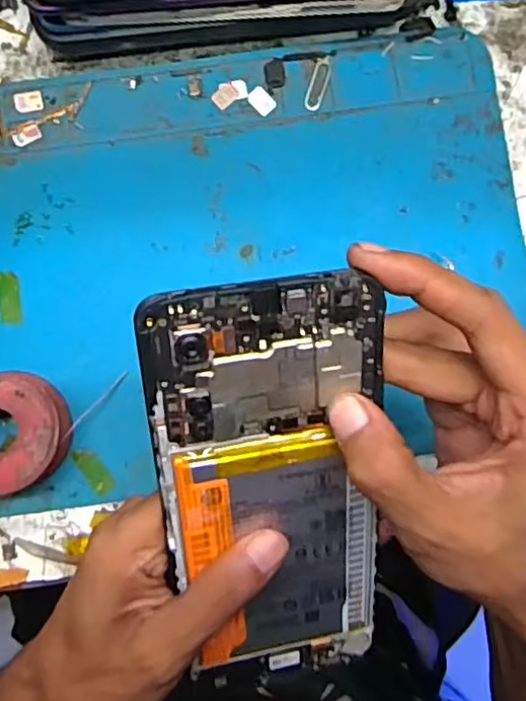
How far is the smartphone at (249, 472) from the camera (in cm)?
22.0
